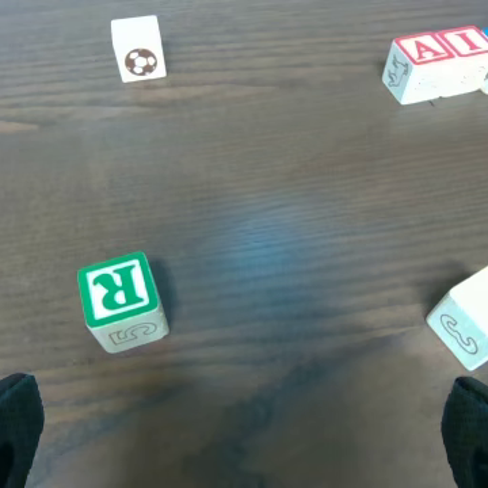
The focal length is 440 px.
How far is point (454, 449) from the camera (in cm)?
9.1
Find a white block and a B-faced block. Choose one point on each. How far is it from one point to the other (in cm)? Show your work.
White block: pixel (137, 46), depth ~ 28.2 cm
B-faced block: pixel (420, 56), depth ~ 27.0 cm
Offset across the image ~ 17.8 cm
Depth offset = 28.2 - 27.0 = 1.2 cm
Straight-line distance = sqrt(offset across the image**2 + depth offset**2) = sqrt(17.8**2 + 1.2**2) = 17.8 cm
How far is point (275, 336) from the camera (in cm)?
20.4
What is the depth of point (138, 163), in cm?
26.3
